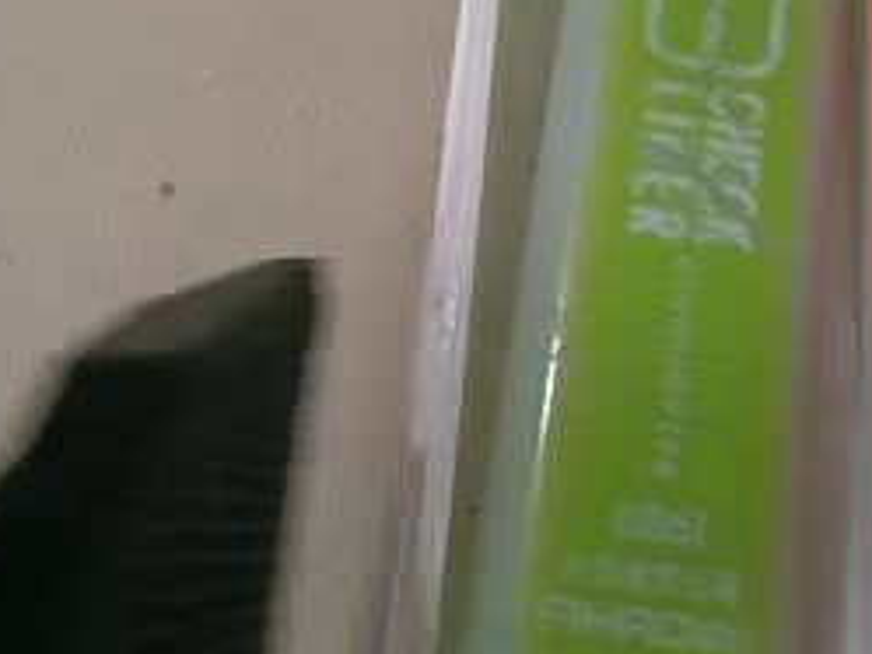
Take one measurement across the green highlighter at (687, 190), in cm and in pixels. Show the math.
Physical span ≈ 2.4 cm
Edge pixels: (536, 172), (817, 207)
Span in pixels = √((817 − 536)² + (207 − 172)²) = 283 px
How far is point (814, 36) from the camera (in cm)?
12.2
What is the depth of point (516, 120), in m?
0.130
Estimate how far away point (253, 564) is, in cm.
8.6
